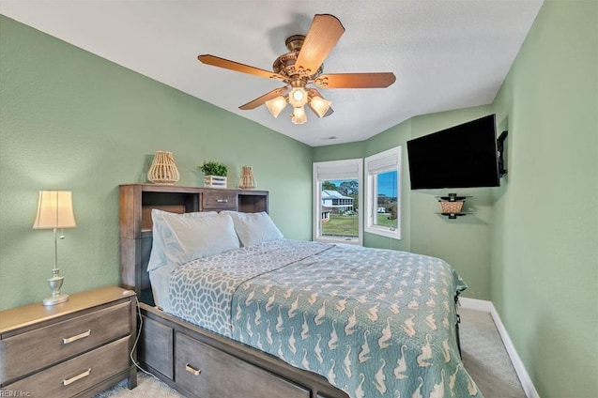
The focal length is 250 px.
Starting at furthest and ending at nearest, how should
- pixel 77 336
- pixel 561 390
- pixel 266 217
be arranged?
pixel 266 217
pixel 77 336
pixel 561 390

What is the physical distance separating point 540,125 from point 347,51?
4.67 ft

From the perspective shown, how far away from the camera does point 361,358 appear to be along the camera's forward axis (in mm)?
1101

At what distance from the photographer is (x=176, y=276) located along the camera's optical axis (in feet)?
6.10

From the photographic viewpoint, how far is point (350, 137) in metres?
4.53

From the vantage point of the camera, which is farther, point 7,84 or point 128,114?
point 128,114

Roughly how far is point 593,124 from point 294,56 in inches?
63.6

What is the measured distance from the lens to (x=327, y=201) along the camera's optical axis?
524 cm

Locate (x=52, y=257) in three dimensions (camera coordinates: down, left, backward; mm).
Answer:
(430, 1812, -1813)

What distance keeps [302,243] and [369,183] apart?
89.4 inches

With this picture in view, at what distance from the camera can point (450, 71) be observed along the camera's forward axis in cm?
228

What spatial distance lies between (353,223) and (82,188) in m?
4.10

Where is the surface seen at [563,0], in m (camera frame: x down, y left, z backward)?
(-1.04, -1.38, -1.30)

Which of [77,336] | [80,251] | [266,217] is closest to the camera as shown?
[77,336]

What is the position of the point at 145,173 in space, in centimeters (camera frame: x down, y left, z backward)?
(-25, 151, -242)

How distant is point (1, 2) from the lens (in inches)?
60.2

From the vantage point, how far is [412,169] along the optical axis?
3.09 metres

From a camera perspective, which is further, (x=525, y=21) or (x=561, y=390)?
(x=525, y=21)

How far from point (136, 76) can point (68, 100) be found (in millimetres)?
634

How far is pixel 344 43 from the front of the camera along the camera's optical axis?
1860 millimetres

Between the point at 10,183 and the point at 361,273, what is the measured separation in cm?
247

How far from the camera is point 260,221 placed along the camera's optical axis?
2989mm
